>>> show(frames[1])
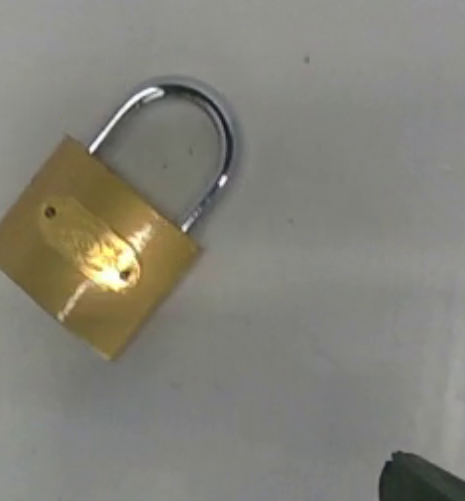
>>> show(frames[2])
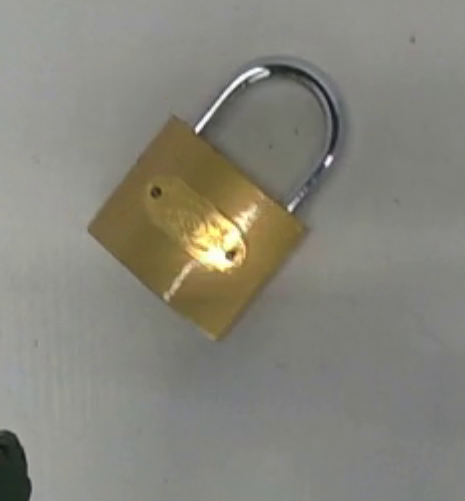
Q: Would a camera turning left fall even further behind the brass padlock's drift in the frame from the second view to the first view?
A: No
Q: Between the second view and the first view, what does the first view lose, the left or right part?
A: Left
